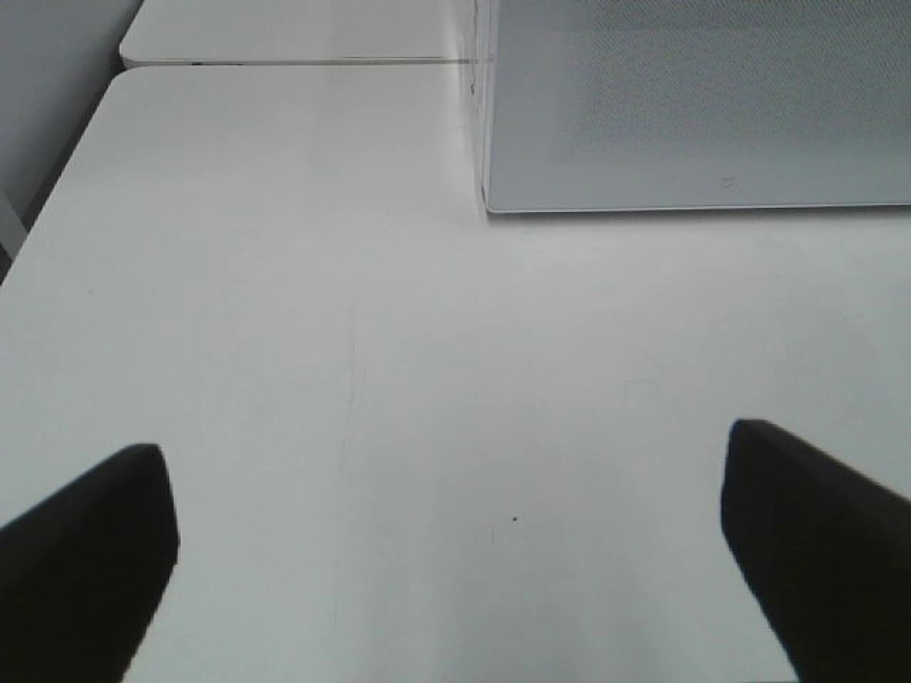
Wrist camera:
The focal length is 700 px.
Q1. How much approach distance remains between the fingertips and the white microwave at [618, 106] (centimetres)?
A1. For the fingertips to be even with the white microwave at [618, 106], the arm must advance 37.7 centimetres.

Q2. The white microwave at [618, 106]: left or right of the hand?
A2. With respect to the fingers, the white microwave at [618, 106] is located on the right.

